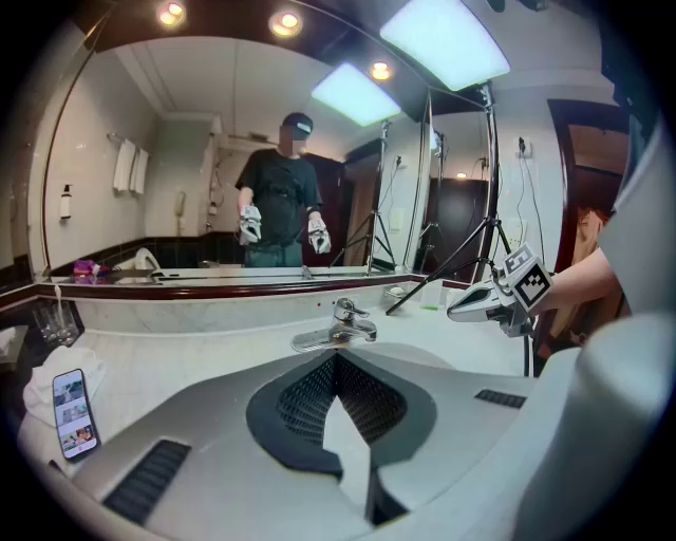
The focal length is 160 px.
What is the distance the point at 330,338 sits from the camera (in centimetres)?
41.5

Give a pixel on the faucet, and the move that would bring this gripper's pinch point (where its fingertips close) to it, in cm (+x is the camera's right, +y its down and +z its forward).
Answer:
[344, 323], offset (2.0, 8.4, 27.9)

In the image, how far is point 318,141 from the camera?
1599mm

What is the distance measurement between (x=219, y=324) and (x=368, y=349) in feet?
1.295

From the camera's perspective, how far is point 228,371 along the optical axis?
0.257 m

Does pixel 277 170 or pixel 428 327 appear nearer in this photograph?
pixel 428 327

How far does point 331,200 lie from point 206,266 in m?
1.667

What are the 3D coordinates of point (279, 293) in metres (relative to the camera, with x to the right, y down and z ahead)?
(-0.144, 0.064, 0.409)

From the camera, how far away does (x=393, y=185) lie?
3.442ft

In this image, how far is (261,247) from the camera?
3.132 feet

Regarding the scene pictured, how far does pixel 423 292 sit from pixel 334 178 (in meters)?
1.810

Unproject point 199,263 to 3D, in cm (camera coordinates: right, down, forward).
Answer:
(-140.1, -5.9, 137.7)

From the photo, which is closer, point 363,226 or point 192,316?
point 192,316

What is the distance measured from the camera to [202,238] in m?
1.402

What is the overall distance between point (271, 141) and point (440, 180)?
6.016 ft

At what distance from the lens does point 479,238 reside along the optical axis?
0.634 meters

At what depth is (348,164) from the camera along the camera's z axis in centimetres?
184.4

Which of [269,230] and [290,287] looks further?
[269,230]
